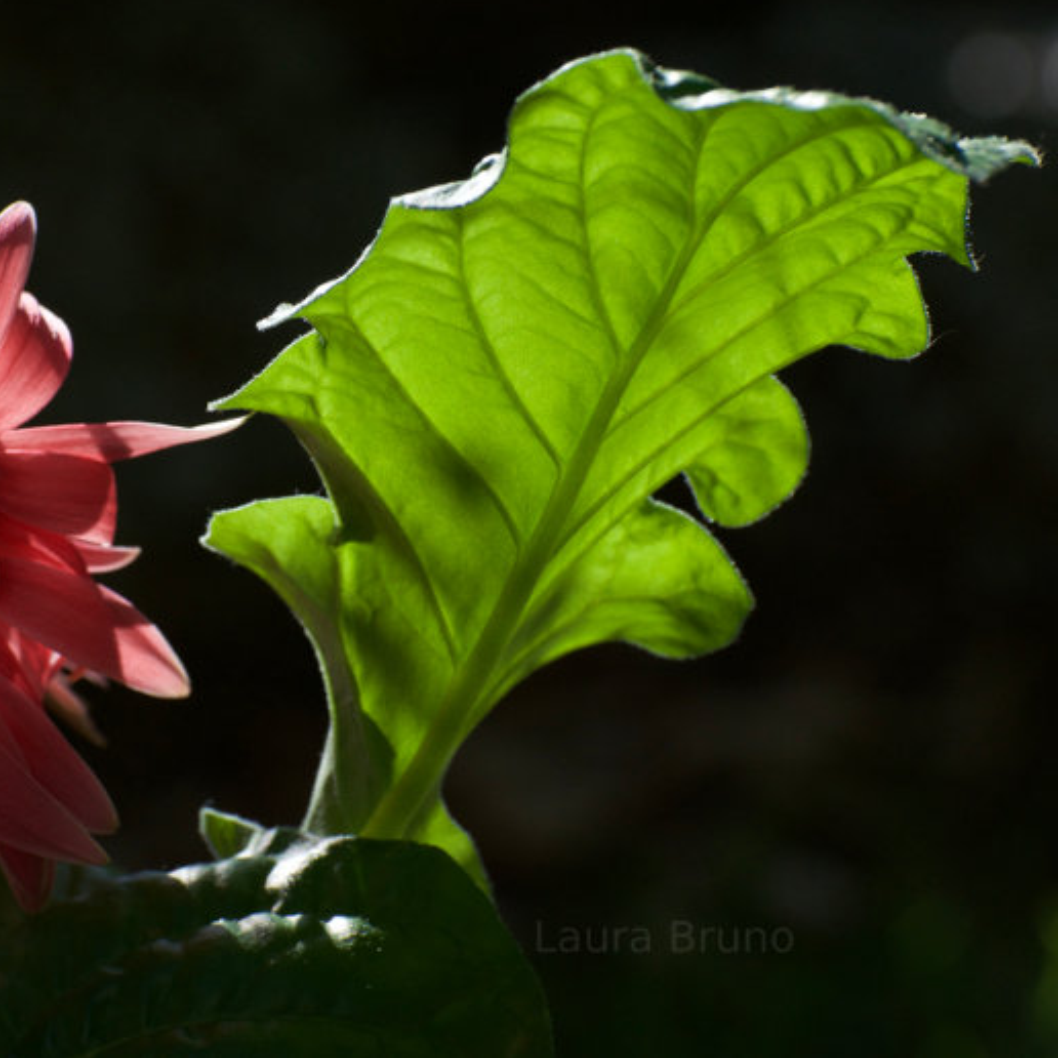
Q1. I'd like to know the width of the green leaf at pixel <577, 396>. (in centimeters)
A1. ~5.6cm

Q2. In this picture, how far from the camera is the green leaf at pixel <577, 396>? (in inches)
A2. ~10.7in

